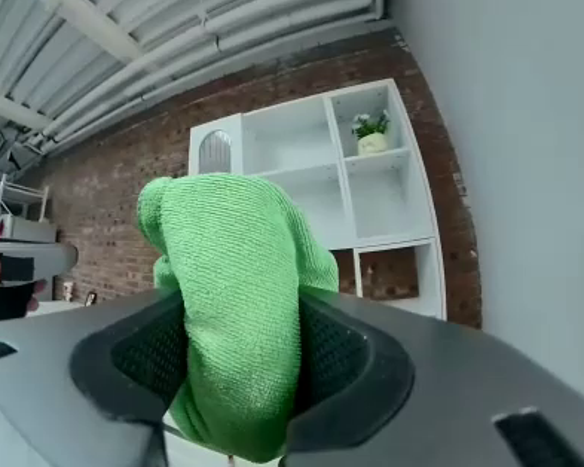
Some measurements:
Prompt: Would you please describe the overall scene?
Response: A gripper is holding a bright textured item in the foreground of an indoor room. Behind it are a mostly empty white shelving unit and a brick wall, with pipes running along the ceiling and a plain pale wall on the right.

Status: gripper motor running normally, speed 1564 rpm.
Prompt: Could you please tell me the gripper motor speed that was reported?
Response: 1564 rpm

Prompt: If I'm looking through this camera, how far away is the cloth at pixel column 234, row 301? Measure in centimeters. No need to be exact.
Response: 8

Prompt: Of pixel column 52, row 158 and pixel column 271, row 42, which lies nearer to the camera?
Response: pixel column 271, row 42

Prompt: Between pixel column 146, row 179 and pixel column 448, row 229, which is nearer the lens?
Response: pixel column 448, row 229

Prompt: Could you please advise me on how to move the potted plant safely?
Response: Hold it firmly by the pot and keep it upright so it doesn't tip or spill.

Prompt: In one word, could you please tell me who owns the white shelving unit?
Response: Unknown

